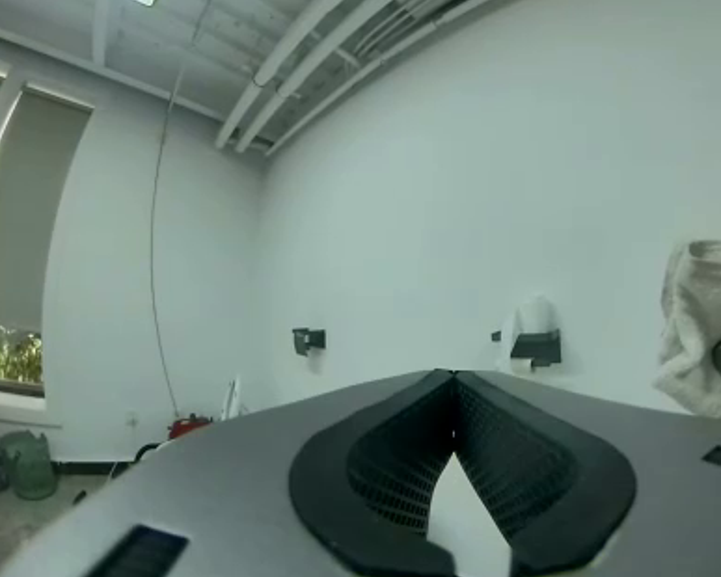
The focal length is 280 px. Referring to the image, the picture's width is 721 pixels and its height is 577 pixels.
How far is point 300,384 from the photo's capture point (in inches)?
70.03

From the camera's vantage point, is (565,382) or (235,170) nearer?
(565,382)

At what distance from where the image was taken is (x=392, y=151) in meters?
1.239

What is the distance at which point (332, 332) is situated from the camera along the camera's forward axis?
1518mm

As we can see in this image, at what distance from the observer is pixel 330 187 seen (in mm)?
1641

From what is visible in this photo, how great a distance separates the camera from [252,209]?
8.218ft

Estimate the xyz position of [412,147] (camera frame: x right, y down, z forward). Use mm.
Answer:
(207, -622, 1138)

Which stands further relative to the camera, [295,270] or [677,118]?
[295,270]

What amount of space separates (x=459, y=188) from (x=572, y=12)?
2.875ft

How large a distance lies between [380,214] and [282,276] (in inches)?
40.62

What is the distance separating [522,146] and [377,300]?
2.824 feet

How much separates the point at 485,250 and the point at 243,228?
2175mm

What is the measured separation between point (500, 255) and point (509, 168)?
1.001 ft

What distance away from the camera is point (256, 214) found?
8.276ft

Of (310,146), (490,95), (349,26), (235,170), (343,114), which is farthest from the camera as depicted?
(235,170)

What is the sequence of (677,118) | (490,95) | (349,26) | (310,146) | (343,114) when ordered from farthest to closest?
(310,146) → (343,114) → (349,26) → (490,95) → (677,118)

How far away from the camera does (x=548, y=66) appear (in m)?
0.635

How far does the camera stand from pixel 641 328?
1.600 feet

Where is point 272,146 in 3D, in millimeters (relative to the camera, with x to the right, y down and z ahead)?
(-840, -1215, 2378)

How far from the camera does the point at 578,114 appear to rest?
0.578 m

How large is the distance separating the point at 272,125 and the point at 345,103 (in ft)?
3.606

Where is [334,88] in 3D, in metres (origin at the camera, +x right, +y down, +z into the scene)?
(-0.267, -1.378, 1.729)
